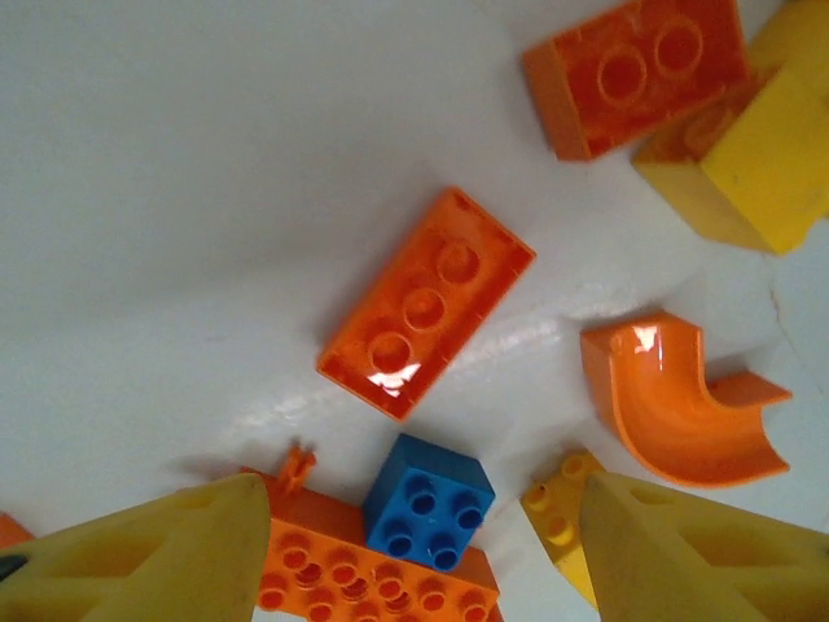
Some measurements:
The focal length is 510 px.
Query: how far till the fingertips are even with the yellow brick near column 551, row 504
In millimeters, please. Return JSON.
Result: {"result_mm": 57}
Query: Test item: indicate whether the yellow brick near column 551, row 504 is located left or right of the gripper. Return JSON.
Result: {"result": "right"}
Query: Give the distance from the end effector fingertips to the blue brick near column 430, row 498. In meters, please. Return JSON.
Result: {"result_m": 0.064}
